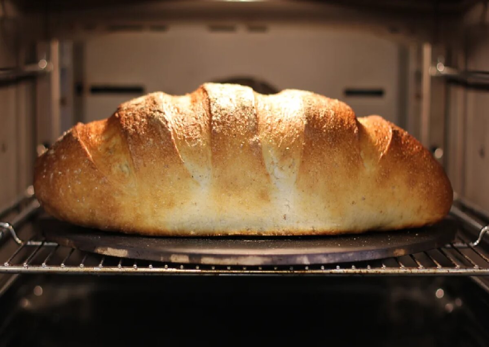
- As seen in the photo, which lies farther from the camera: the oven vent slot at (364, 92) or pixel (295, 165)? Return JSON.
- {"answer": "oven vent slot at (364, 92)"}
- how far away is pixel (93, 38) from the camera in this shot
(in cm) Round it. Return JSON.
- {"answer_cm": 131}
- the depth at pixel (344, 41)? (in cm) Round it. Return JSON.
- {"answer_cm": 133}
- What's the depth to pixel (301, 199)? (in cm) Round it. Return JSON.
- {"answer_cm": 111}
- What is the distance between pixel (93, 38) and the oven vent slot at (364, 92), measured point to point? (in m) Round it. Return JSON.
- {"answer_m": 0.35}
